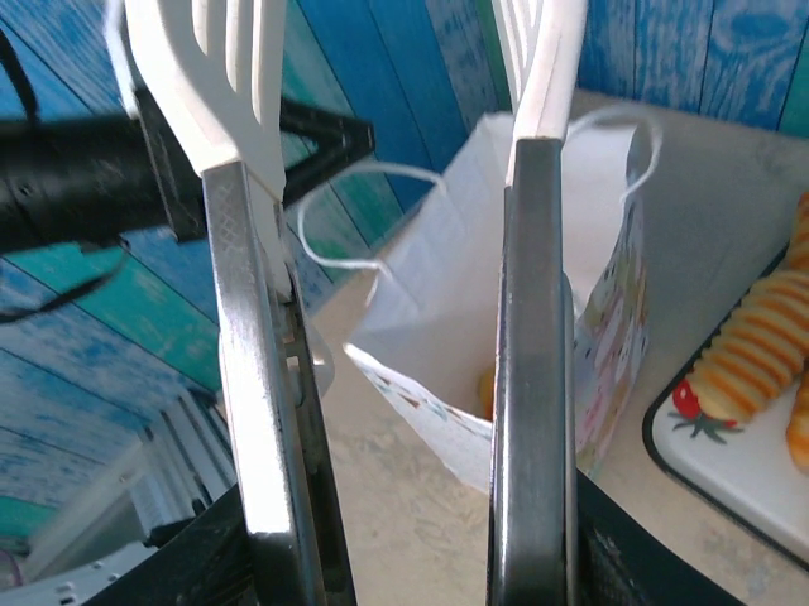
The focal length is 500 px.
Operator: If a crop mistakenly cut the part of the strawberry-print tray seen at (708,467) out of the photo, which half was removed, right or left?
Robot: right
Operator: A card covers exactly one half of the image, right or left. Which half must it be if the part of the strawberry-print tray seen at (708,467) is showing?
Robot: left
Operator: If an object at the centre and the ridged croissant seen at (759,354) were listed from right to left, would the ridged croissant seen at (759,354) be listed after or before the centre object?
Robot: before
